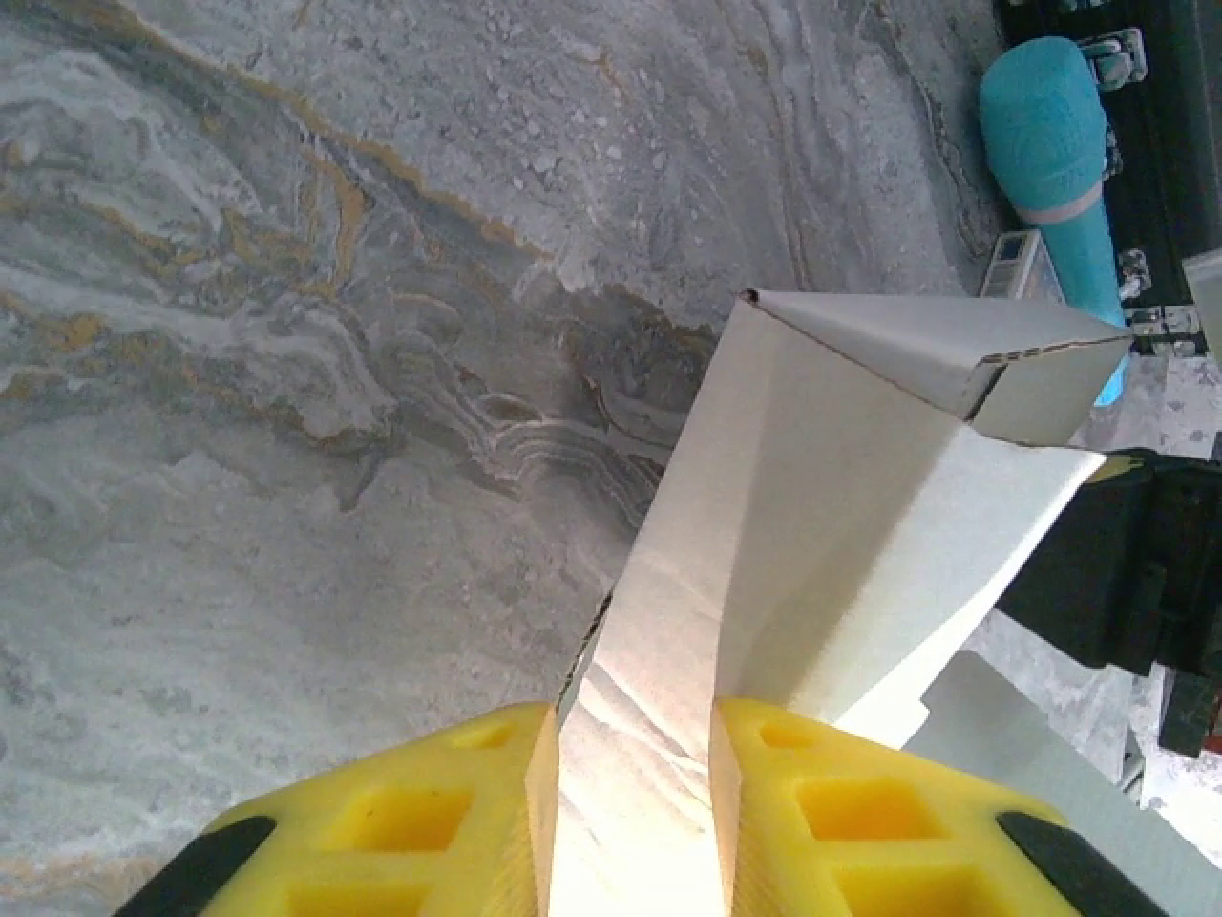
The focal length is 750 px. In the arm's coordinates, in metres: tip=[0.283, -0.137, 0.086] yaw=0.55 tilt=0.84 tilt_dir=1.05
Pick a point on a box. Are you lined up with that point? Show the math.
Box: pixel (841, 554)
Where the gripper would land if it went straight down: (363, 617)
Offset right in the image ≈ 0.018 m
Offset up in the image ≈ 0.023 m
Image right, in the arm's axes = (cos(yaw), sin(yaw)) = (cos(0.55), sin(0.55)) = (0.853, 0.523)
Image up, in the arm's axes = (-sin(yaw), cos(yaw)) = (-0.523, 0.853)
Move = offset right × image right + offset up × image up = 0.018 × (0.853, 0.523) + 0.023 × (-0.523, 0.853) = (0.003, 0.029) m
New position = tip + move = (0.283, -0.137) + (0.003, 0.029) = (0.286, -0.108) m
Length of the move = √(0.003² + 0.029²) = 0.029 m
Lined up (within 0.02 m)? 0.029 ≥ 0.02, so no
